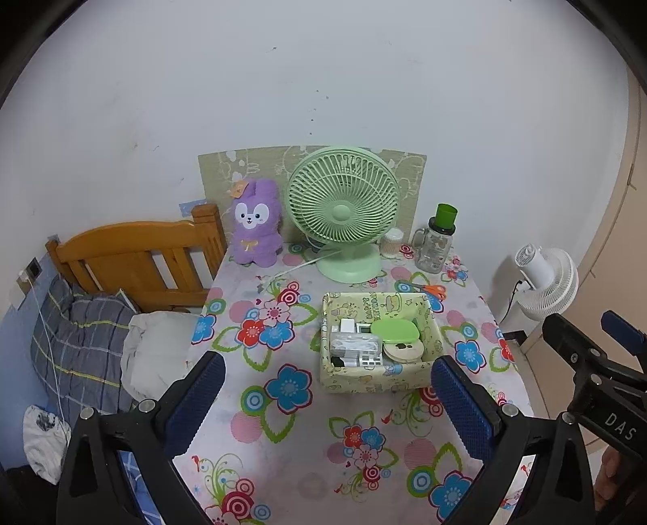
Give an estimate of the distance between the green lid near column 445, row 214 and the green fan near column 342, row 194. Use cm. The direct distance between the green lid near column 445, row 214 and the green fan near column 342, row 194 works out to 28.1 cm.
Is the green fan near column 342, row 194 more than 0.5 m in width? no
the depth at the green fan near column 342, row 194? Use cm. The distance from the camera to the green fan near column 342, row 194 is 39.9 cm.
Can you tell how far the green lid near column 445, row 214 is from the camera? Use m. The distance from the camera to the green lid near column 445, row 214 is 0.520 m.
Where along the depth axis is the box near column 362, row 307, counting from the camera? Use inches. Seen from the camera, the box near column 362, row 307 lies at a depth of 17.9 in.
